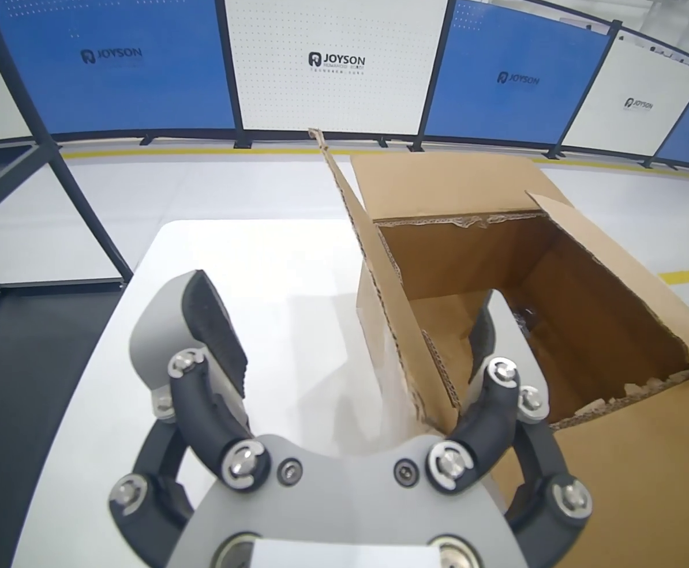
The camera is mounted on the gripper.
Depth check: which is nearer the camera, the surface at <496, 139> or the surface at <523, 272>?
The surface at <523, 272>
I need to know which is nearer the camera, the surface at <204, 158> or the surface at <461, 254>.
The surface at <461, 254>
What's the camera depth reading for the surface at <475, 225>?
0.349 meters
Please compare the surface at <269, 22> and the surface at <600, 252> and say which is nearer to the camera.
The surface at <600, 252>
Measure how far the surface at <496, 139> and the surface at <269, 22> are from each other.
2.150 meters
